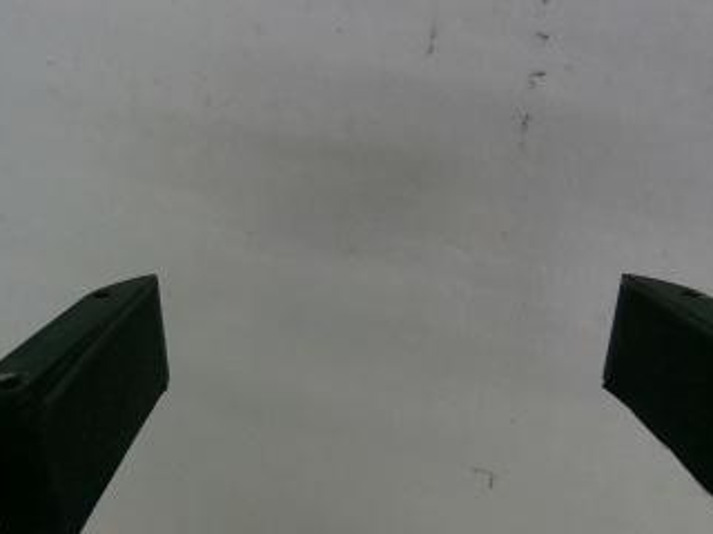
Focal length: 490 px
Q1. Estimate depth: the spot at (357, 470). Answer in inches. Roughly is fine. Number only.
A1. 6

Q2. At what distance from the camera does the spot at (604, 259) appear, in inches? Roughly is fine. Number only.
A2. 5

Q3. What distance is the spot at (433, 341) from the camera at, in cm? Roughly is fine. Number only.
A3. 14

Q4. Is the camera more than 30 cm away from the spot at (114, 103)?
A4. No.

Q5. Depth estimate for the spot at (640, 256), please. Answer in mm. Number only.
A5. 131

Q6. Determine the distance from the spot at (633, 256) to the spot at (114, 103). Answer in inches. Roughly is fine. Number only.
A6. 6

